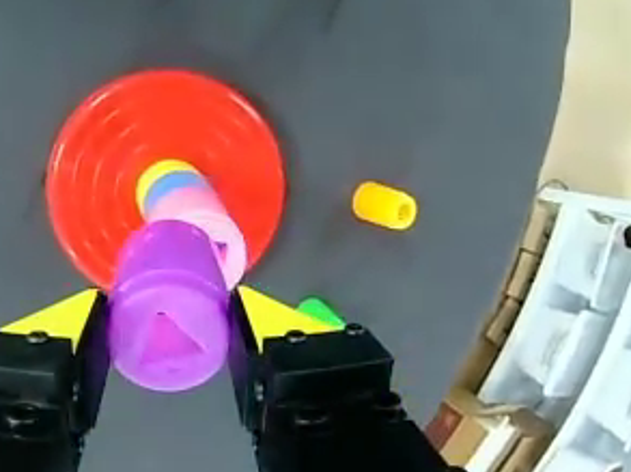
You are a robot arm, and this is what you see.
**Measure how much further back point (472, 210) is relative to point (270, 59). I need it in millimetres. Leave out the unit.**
124

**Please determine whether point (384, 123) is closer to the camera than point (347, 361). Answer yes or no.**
No.

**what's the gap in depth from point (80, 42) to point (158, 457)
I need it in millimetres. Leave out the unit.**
117

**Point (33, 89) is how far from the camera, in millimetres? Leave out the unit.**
258

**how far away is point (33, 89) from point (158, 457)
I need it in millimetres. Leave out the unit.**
344

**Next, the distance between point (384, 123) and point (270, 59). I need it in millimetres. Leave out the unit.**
115

